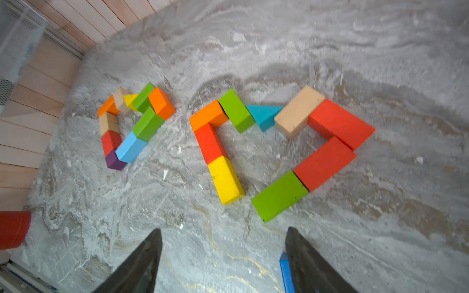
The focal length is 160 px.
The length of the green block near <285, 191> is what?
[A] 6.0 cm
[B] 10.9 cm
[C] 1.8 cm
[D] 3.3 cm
[A]
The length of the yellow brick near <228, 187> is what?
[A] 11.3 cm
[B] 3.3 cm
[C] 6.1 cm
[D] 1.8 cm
[C]
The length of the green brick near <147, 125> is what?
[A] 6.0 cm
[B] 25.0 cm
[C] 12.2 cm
[A]
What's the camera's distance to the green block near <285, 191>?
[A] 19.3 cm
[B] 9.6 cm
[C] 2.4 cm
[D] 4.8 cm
[A]
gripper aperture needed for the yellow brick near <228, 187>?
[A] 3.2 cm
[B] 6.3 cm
[A]
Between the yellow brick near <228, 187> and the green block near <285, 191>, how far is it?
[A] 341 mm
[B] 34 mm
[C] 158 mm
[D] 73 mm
[D]
